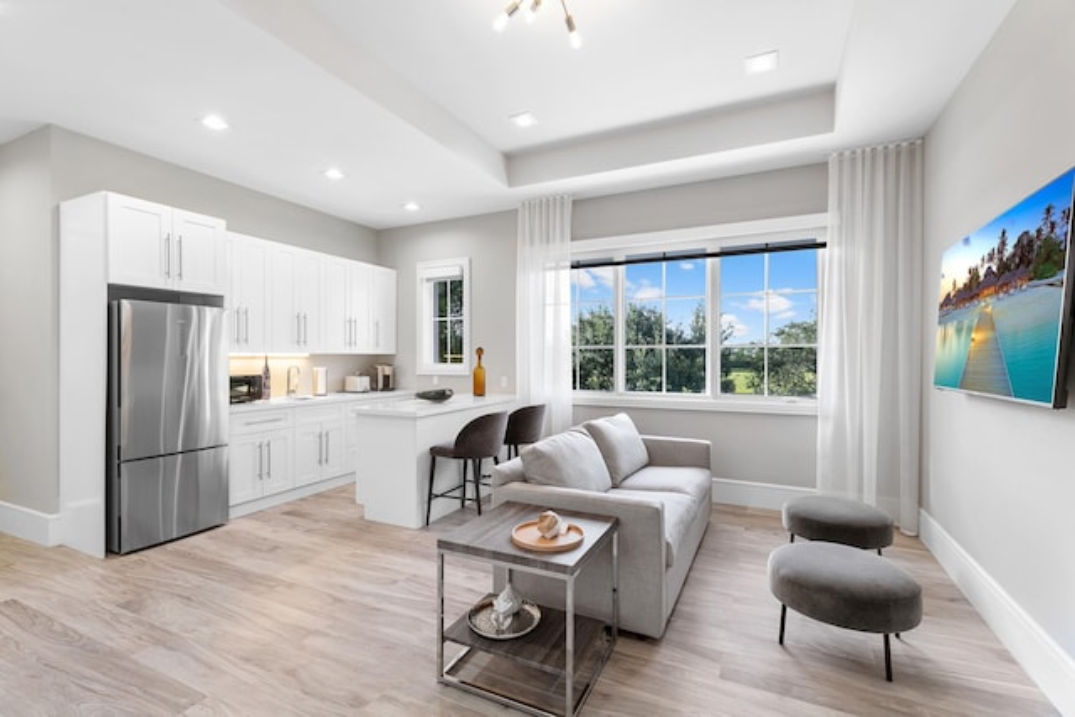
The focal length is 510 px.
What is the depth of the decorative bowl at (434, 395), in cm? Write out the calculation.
Opposite edges: (415, 396), (453, 393)
Real span ≈ 33.2 cm
Apparent span = √((453 − 415)² + (396 − 393)²) = 38 px
Distance from the camera = focal length × real span ÷ apparent span = 510 × 33.2 ÷ 38 = 445.6 cm
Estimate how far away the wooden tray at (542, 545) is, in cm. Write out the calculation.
Opposite edges: (510, 536), (584, 539)
Real span ≈ 28.1 cm
Apparent span = √((584 − 510)² + (539 − 536)²) = 74 px
Distance from the camera = focal length × real span ÷ apparent span = 510 × 28.1 ÷ 74 = 193.7 cm
